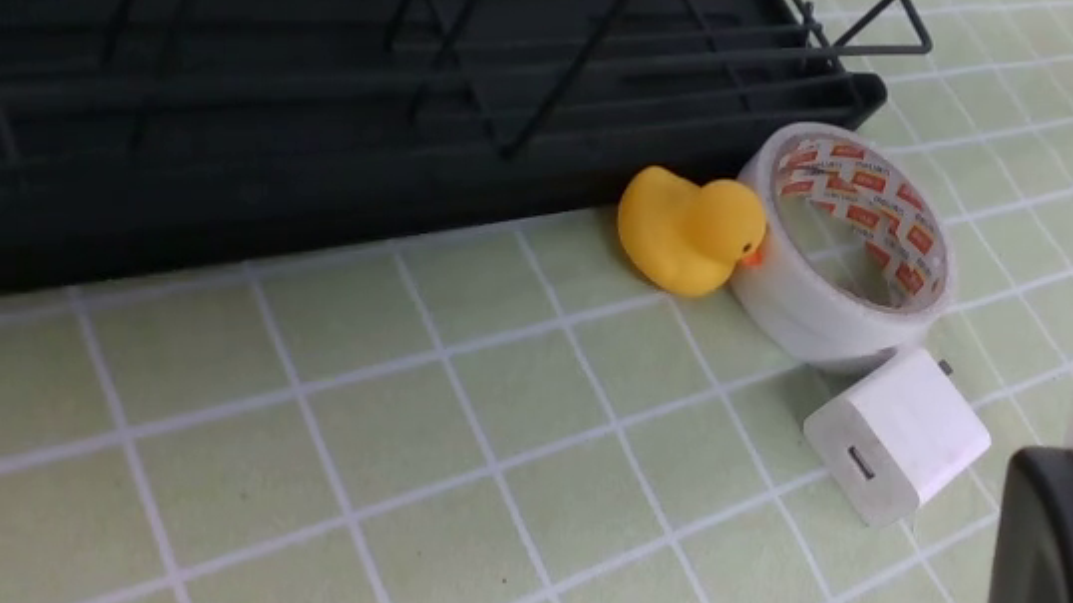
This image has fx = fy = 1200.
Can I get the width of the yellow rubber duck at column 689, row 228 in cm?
5.2
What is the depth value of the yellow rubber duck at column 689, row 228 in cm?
42.7
